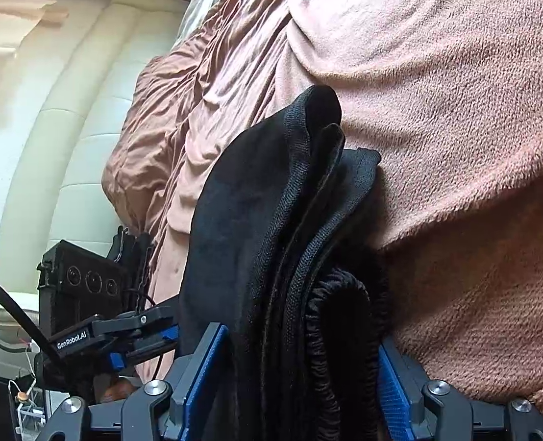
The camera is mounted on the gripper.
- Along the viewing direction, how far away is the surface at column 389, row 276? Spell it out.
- eleven centimetres
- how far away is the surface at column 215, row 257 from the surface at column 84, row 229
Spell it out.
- one hundred three centimetres
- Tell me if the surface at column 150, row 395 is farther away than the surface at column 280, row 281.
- no
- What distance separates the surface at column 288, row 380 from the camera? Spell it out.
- nine centimetres
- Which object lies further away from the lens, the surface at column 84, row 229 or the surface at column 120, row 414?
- the surface at column 84, row 229
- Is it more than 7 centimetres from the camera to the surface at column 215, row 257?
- yes
